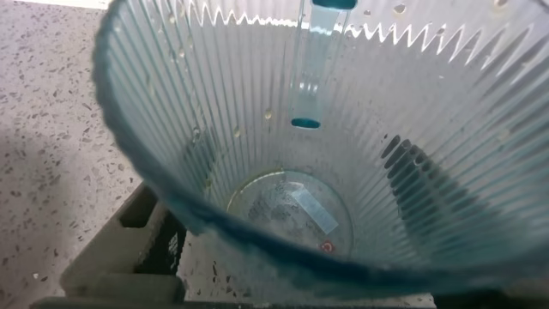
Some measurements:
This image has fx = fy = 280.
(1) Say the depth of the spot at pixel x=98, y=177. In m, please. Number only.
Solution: 0.148
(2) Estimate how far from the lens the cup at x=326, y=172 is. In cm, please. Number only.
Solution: 15.7
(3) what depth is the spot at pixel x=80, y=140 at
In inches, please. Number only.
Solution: 6.3
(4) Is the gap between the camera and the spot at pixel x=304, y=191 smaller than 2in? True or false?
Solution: False
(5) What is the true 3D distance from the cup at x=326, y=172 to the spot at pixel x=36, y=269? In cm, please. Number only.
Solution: 14.5
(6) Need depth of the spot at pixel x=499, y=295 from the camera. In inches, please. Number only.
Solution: 2.5
